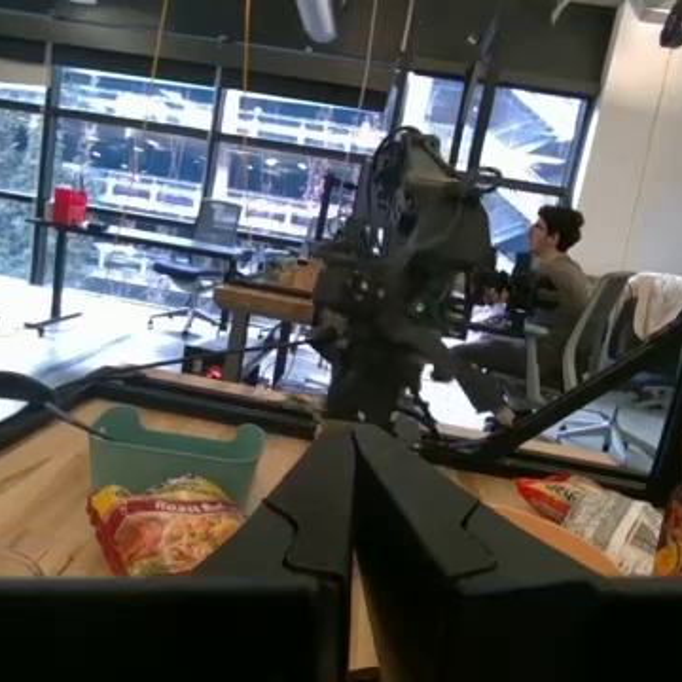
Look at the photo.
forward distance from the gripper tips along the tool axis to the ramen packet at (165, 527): 0.255 meters.
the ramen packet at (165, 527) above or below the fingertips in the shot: Below.
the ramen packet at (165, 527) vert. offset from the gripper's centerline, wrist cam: Down by 0.203 meters.
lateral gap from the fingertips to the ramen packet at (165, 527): Left by 0.104 meters.
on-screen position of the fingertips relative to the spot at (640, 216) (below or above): Below.
